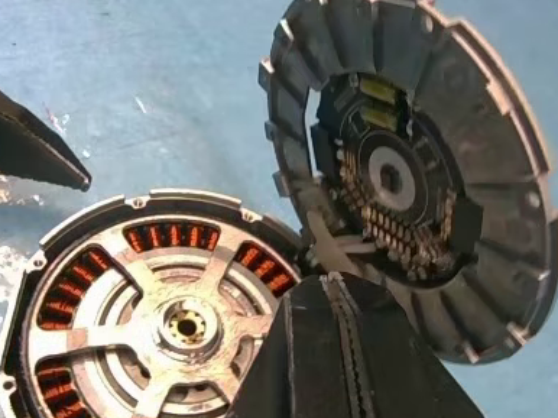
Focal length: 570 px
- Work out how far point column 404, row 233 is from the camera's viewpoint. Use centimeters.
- 14.3 centimeters
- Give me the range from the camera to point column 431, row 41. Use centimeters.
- 10.7 centimeters
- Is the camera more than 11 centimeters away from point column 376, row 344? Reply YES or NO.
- NO
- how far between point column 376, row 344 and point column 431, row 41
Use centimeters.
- 6.0 centimeters
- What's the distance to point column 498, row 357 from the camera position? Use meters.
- 0.121 meters
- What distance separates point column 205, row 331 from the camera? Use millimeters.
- 161 millimeters
